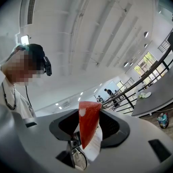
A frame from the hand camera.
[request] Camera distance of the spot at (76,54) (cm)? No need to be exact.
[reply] 227 centimetres
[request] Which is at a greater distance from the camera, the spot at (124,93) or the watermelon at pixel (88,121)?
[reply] the spot at (124,93)
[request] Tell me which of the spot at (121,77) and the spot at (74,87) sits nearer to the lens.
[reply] the spot at (74,87)
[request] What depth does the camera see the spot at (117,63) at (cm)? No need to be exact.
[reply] 495 centimetres
